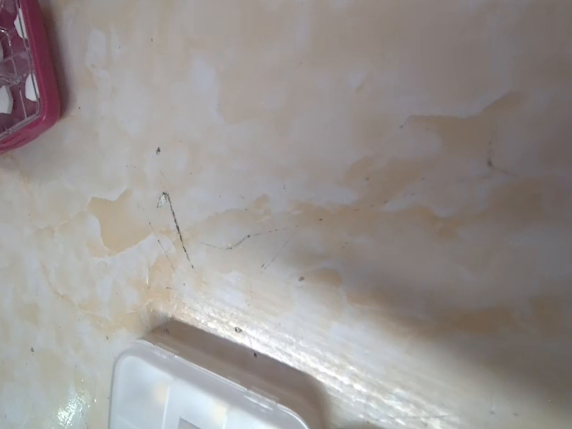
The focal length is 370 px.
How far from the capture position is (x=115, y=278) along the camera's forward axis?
18.2 cm

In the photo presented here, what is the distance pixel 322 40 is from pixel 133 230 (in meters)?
0.115

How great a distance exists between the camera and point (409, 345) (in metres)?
0.138

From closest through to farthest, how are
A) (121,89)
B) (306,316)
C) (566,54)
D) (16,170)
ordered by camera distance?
1. (566,54)
2. (306,316)
3. (121,89)
4. (16,170)

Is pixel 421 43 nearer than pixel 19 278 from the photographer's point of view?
Yes

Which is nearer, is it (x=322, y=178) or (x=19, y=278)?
(x=322, y=178)

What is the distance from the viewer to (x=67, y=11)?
0.183m

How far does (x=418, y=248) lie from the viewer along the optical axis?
13.6cm

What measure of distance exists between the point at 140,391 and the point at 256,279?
0.073 m

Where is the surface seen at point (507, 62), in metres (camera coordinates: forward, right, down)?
(0.128, 0.062, -0.040)

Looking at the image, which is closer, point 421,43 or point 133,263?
point 421,43

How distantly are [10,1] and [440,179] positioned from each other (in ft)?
0.725

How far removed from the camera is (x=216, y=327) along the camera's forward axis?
0.163 metres

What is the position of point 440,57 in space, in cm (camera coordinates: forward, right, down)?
(13.3, 4.6, -4.5)

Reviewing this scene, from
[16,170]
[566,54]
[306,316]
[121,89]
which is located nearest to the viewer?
[566,54]

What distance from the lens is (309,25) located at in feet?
0.477

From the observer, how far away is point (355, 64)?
0.462 ft

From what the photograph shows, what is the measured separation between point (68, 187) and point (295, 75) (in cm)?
13.5

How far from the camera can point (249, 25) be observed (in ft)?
0.501

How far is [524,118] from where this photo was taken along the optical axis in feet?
0.417

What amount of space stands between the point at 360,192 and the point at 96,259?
0.139 m

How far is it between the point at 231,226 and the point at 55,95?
120 millimetres

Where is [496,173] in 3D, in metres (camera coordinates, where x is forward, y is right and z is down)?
(0.129, 0.062, -0.010)
